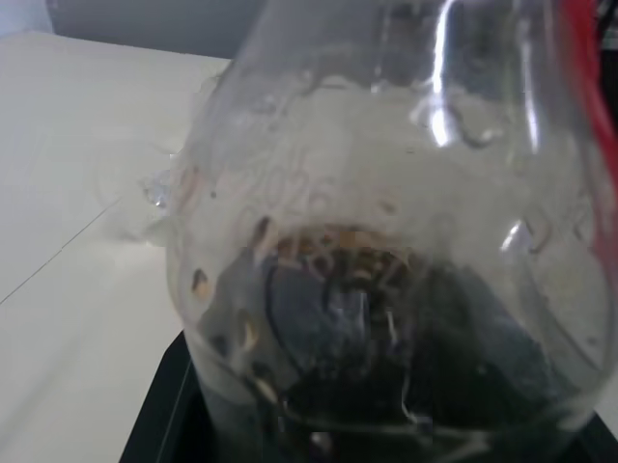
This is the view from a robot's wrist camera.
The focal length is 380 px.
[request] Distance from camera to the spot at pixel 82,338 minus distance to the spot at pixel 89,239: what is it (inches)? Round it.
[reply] -2 inches
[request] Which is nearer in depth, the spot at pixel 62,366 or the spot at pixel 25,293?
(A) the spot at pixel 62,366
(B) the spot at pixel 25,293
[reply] A
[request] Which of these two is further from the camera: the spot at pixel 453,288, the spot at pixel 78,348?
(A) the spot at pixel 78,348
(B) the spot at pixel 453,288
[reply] A
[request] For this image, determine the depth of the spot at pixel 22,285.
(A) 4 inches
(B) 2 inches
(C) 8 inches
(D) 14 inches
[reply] C
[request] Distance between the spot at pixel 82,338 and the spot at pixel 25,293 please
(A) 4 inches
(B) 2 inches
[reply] B
